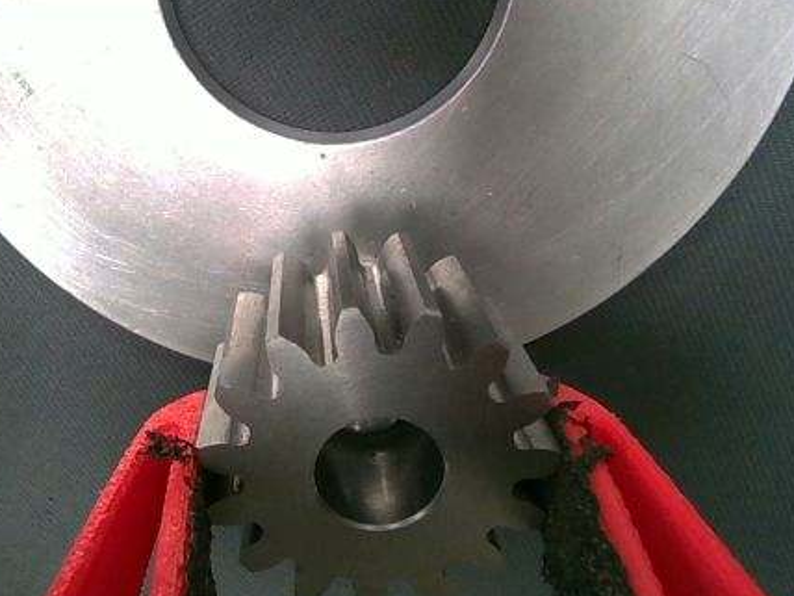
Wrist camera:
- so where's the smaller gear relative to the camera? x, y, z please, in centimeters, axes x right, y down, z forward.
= (0.1, 2.3, 7.7)
